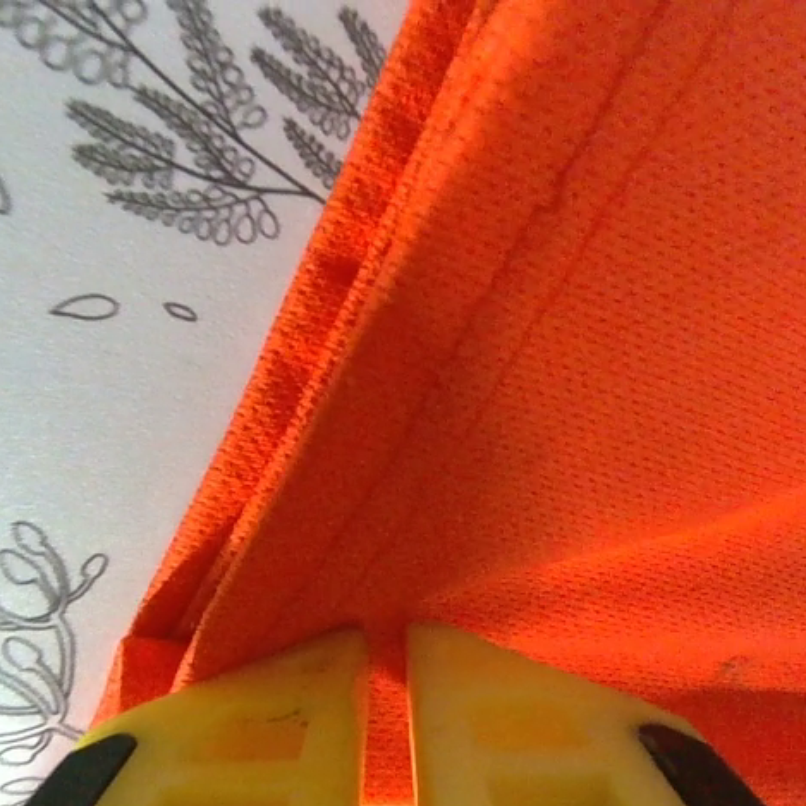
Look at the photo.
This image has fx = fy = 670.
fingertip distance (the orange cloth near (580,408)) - 4.4 cm
